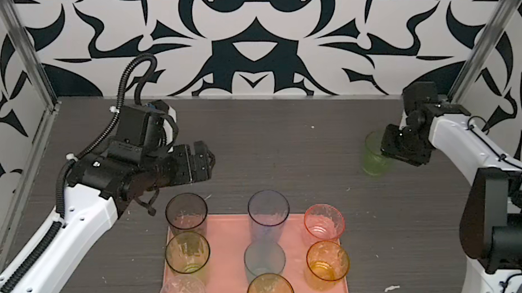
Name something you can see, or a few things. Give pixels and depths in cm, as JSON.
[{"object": "tall blue glass", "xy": [267, 209], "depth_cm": 86.0}, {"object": "tall dark grey glass", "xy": [183, 210], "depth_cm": 86.1}, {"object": "tall green glass", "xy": [185, 248], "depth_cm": 85.0}, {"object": "teal glass", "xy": [259, 258], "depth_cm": 87.2}]
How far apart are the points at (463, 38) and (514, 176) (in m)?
0.69
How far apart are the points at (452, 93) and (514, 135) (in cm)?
28.6
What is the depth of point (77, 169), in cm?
54.9
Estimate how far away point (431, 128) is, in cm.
74.0
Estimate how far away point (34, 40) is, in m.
1.14
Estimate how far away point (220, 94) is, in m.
1.28
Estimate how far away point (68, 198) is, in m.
0.52
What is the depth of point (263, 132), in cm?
123.7
